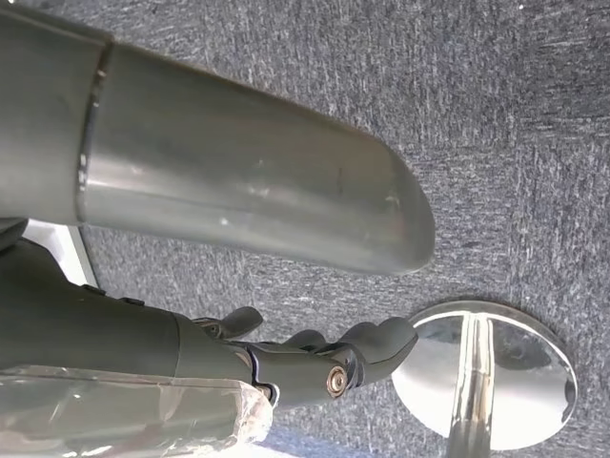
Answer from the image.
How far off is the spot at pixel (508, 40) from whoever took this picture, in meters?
0.509 m.
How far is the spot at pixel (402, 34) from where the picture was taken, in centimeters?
55.1 cm.
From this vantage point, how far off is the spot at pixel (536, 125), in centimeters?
53.6 cm.
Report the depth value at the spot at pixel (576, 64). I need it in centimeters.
49.4 cm.
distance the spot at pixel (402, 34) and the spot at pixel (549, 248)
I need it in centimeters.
36.7 cm.
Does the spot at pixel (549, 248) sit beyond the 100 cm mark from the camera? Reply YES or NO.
NO.
